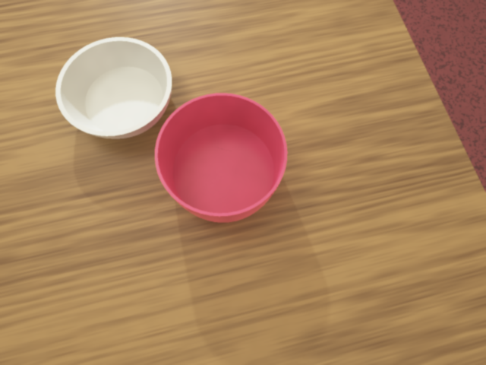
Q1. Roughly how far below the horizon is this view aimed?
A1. 73°

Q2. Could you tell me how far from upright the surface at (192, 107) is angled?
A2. 1°

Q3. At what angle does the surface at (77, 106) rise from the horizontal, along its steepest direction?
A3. 64°

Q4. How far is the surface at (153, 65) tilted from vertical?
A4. 25°

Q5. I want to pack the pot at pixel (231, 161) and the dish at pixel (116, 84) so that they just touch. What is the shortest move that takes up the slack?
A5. 2.2 cm

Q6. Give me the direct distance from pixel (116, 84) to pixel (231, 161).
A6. 15.0 cm

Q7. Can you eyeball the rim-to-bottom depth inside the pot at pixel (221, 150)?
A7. 4.8 cm

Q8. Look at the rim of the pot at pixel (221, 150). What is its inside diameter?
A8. 10.4 cm

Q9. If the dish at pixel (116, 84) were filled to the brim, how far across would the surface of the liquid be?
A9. 10.1 cm

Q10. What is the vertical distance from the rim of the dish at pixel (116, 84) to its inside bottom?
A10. 2.6 cm

